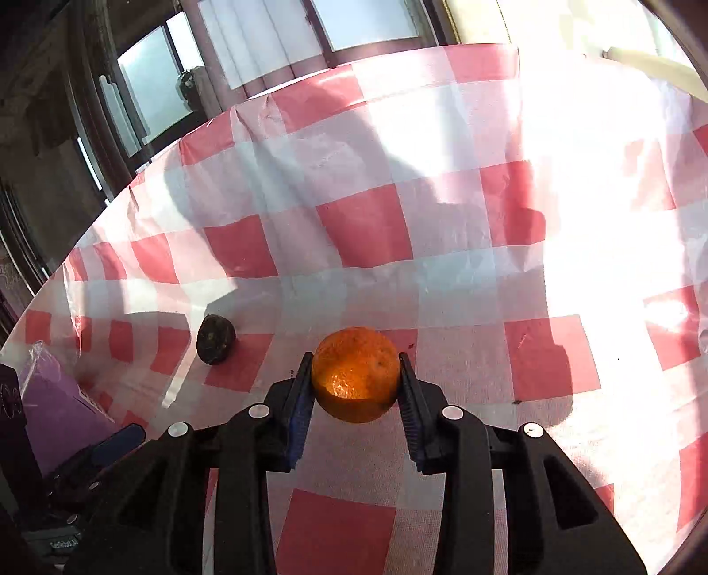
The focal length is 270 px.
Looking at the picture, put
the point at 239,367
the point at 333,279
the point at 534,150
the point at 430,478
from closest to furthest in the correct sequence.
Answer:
the point at 430,478
the point at 534,150
the point at 239,367
the point at 333,279

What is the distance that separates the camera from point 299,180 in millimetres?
186

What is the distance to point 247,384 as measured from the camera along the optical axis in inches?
7.24

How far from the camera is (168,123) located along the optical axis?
1.249 m

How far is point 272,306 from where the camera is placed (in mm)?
238

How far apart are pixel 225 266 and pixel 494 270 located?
0.768ft

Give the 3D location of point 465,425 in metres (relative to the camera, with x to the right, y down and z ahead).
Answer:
(0.033, 0.040, 0.070)

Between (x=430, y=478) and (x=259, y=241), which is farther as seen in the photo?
(x=259, y=241)

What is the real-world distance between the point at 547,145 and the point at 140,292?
442 millimetres

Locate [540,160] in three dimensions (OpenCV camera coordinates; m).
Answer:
(0.126, -0.090, 0.138)

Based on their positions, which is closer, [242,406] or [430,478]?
[430,478]

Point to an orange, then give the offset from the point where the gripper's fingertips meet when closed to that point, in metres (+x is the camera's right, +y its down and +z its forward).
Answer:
(355, 374), offset (-0.001, -0.006, -0.031)

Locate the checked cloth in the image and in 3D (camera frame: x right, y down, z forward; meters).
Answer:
(443,274), at (0.065, -0.014, 0.197)

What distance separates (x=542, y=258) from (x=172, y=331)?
36.5 centimetres

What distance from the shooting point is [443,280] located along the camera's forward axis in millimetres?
196

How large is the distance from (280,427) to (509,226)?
0.616ft

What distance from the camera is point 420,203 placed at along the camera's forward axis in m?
0.184

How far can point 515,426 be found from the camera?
110 mm

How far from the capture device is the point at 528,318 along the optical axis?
0.503ft
